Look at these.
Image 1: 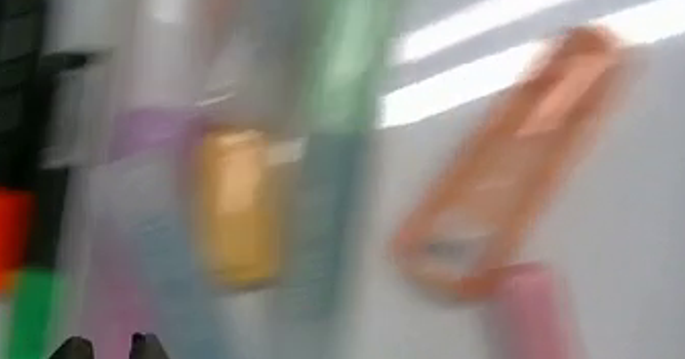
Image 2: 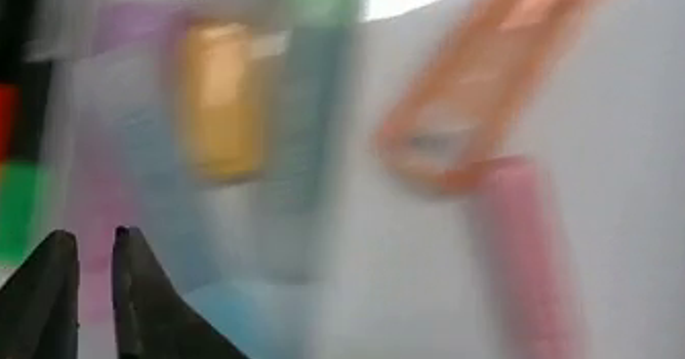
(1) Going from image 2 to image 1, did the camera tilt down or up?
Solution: Up.
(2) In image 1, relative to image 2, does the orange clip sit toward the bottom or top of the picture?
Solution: Bottom.
